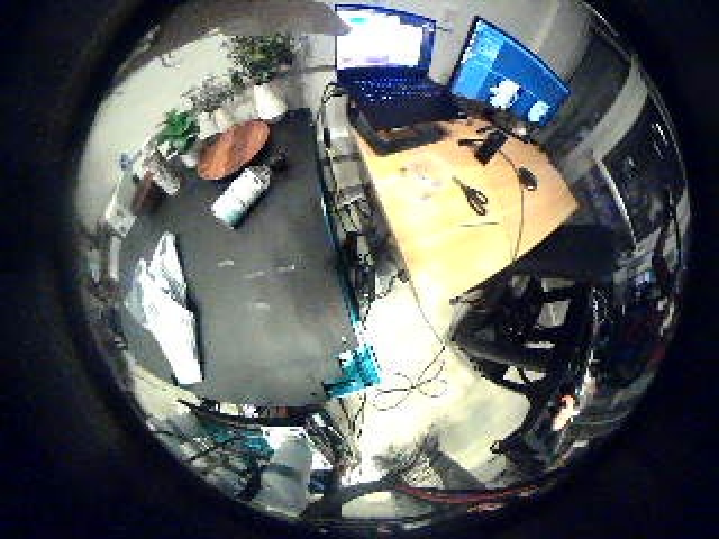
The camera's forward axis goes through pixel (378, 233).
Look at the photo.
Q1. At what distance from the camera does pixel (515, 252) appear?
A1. 39 cm

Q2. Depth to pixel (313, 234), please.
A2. 34 cm

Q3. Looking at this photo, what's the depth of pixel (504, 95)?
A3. 50 cm

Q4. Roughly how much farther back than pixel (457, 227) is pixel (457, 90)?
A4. 12 cm

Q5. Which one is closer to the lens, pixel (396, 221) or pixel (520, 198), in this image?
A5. pixel (396, 221)

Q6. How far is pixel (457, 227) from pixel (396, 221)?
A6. 16 cm

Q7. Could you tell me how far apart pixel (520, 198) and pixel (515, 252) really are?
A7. 28 cm

